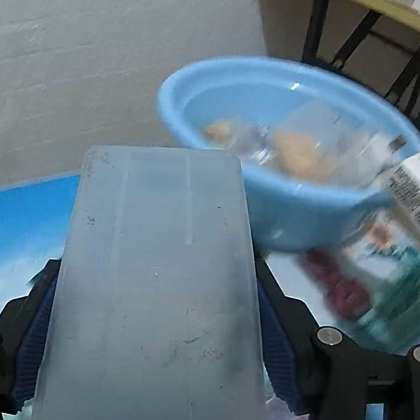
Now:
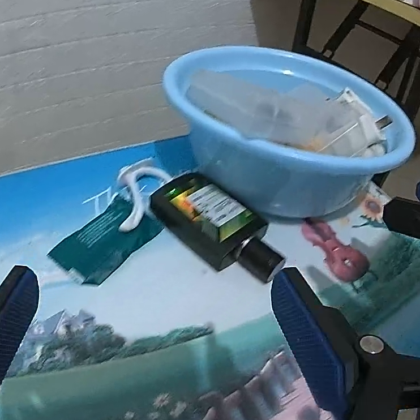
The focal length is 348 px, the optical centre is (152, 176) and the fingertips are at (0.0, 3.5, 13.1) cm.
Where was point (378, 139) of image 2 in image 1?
[390, 164]
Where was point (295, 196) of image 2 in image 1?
[297, 225]
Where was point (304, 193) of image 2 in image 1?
[307, 224]
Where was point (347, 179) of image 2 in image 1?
[354, 209]
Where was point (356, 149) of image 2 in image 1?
[365, 175]
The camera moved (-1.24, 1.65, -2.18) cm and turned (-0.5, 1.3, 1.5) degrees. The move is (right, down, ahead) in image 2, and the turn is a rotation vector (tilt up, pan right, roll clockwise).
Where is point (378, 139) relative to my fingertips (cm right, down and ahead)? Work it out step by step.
In image 1: (390, 164)
Lens distortion: too large to triangulate
Depth ≈ 25.2 cm
Right of the camera ≈ 19.4 cm
Down from the camera ≈ -3.2 cm
Offset = (right, down, depth) - fingertips = (19.4, -3.2, 25.2) - (0.0, 3.5, 13.1) = (19.4, -6.7, 12.1) cm
Between the fingers? no
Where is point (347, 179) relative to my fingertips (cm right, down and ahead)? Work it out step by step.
In image 1: (354, 209)
Lens distortion: too large to triangulate
Depth ≈ 23.8 cm
Right of the camera ≈ 15.0 cm
Down from the camera ≈ 0.2 cm
Offset = (right, down, depth) - fingertips = (15.0, 0.2, 23.8) - (0.0, 3.5, 13.1) = (15.0, -3.3, 10.7) cm
Between the fingers? no
